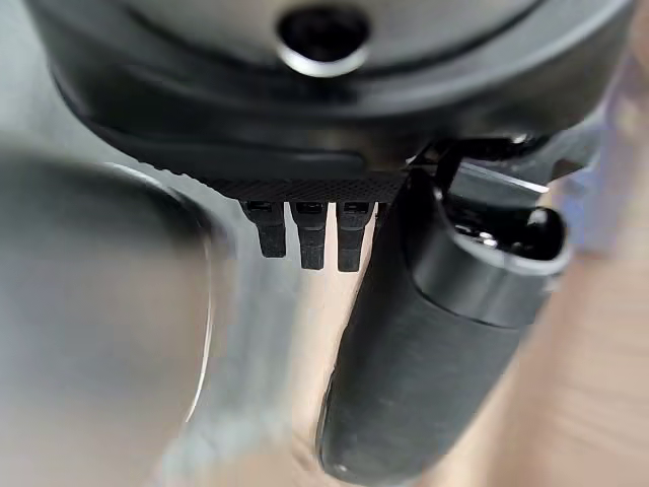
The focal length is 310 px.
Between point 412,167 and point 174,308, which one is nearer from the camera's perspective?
point 412,167

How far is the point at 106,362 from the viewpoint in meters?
0.098

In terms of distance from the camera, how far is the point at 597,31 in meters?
0.043

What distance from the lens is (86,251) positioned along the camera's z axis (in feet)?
0.323

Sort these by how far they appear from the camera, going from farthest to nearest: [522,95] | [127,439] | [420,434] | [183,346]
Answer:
[183,346], [127,439], [420,434], [522,95]

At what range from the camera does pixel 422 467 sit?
0.081m

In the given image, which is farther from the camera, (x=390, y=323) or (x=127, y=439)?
(x=127, y=439)

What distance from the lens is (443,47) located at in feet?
0.149

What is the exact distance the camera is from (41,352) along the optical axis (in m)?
0.083

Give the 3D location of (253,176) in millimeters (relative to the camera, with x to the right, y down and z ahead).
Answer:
(-20, -19, 73)

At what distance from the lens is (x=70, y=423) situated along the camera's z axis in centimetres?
9.0

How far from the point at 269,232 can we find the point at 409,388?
0.097 m

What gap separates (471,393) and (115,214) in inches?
5.31

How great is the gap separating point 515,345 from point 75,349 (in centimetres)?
11.6

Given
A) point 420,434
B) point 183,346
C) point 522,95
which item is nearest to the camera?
point 522,95

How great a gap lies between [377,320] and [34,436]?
0.333ft

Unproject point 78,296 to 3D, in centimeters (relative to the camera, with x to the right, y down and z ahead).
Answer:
(-7.7, 1.2, 9.2)

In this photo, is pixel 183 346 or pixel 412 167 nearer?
pixel 412 167

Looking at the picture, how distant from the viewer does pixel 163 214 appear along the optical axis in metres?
0.169

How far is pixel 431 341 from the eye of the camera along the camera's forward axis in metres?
0.060

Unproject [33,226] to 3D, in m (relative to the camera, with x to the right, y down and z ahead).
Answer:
(-0.087, -0.008, 0.088)

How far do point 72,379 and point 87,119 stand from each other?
2.97 inches

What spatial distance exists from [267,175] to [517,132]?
0.051 m
